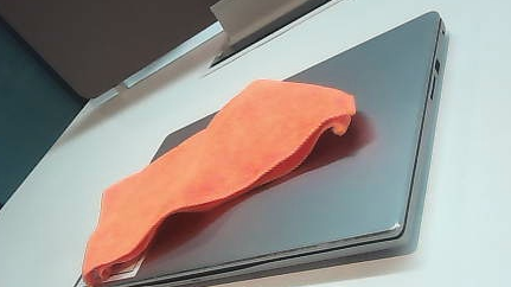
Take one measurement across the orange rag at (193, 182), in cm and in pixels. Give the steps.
Physical size ~ 25.2 cm
Opposite edges: (84, 260), (325, 88)
Apparent size = sqrt((325 - 84)**2 + (260 - 88)**2) = 296 px
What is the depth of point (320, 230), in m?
0.319
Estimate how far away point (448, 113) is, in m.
0.352
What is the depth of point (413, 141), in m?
0.323
